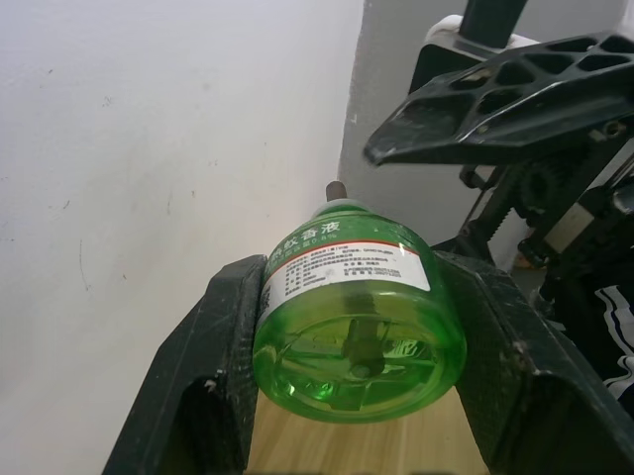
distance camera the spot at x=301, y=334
approximately 2.8 inches
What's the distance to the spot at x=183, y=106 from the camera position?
approximately 9.7 inches
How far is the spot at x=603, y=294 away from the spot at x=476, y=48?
approximately 37.9 inches
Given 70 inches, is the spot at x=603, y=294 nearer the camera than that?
yes
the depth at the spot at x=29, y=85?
approximately 5.9 inches
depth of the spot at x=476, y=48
approximately 4.8 inches
